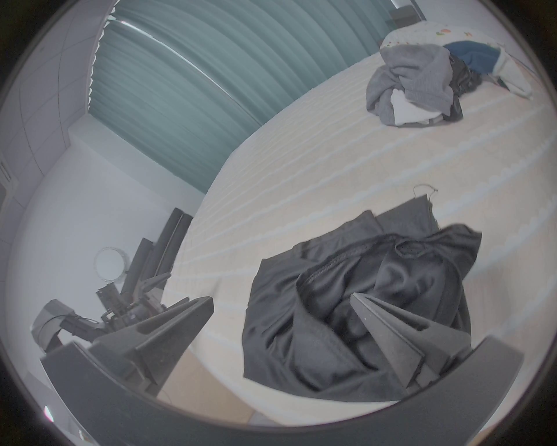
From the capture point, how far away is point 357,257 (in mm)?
157

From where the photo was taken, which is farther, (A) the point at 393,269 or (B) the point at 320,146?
(B) the point at 320,146

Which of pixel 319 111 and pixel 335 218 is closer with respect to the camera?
pixel 335 218

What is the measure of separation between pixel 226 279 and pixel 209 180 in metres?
2.20

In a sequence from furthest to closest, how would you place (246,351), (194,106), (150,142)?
(150,142) → (194,106) → (246,351)

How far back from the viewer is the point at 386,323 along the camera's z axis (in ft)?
0.17

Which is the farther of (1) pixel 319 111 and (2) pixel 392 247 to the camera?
(1) pixel 319 111

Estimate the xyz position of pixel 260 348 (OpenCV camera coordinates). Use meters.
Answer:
(-0.027, 0.184, 0.182)

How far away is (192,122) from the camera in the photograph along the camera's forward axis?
139.2 cm

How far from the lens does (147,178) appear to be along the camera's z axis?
69.01 inches

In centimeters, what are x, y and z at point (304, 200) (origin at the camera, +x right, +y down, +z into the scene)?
(5.4, -4.7, 30.5)

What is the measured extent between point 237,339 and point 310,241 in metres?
0.23

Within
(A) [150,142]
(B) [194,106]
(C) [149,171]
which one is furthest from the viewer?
(C) [149,171]

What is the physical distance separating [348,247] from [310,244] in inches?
2.47

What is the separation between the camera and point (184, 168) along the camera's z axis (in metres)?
1.98

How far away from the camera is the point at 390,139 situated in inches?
8.71

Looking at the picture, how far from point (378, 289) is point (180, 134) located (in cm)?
224.9

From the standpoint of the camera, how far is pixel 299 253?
222 mm

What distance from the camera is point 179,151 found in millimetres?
1723

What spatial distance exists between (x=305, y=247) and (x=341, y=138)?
284mm

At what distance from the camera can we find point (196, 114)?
130.7cm

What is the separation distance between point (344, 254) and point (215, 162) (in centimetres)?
212.5

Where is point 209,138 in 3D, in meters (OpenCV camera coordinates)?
(-0.823, -1.013, 1.565)
